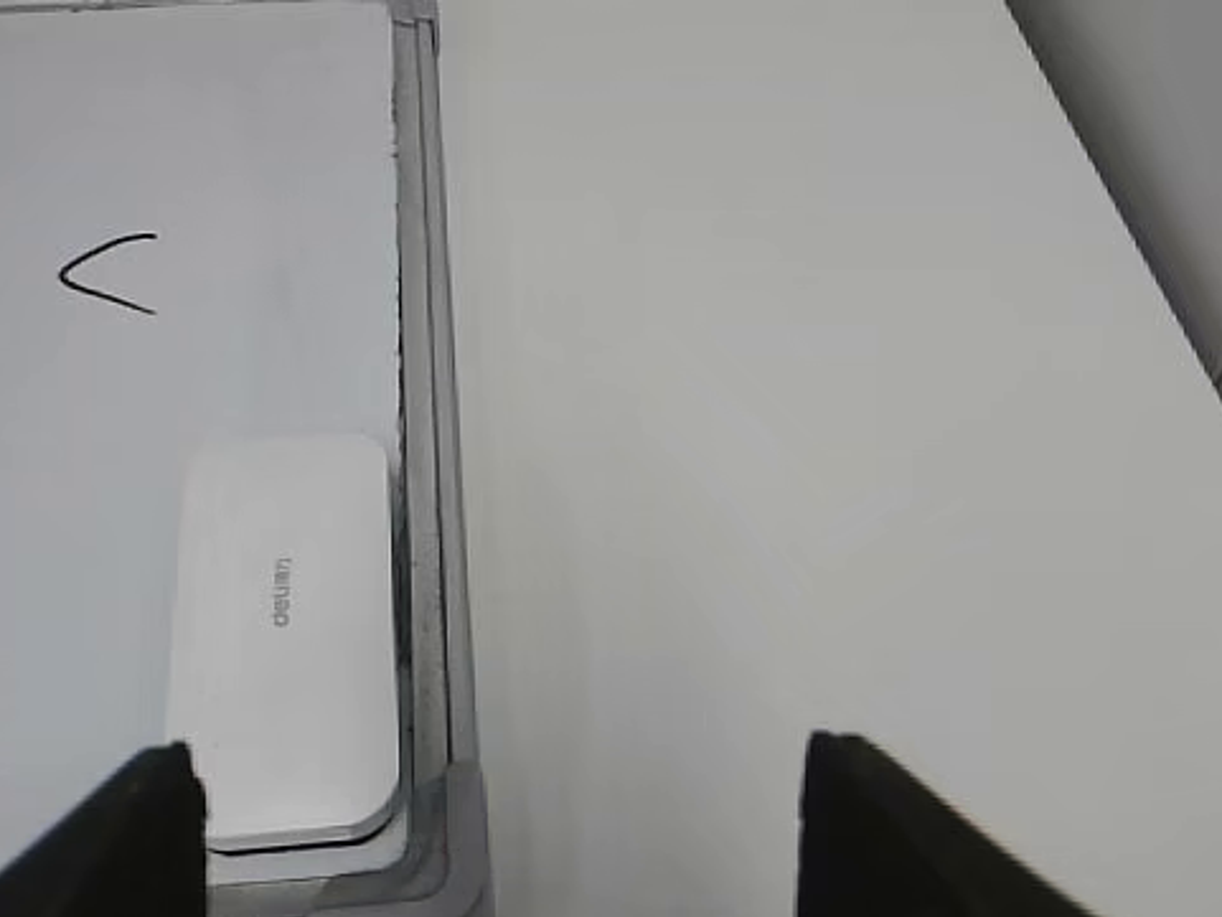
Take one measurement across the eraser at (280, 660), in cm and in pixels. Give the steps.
True span ≈ 6.4 cm
Endpoints: (171, 660), (397, 660)
Apparent span = 397 - 171 = 226 px
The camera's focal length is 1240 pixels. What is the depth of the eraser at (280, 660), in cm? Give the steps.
Depth = focal length × true span / apparent span = 1240 × 6.4 / 226 = 35.1 cm
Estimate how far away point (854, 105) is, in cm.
53.5
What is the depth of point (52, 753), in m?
0.359
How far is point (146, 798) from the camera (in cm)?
10.4
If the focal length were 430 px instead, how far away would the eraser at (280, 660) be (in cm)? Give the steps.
Depth = focal length × true span / apparent span = 430 × 6.4 / 226 = 12.2 cm
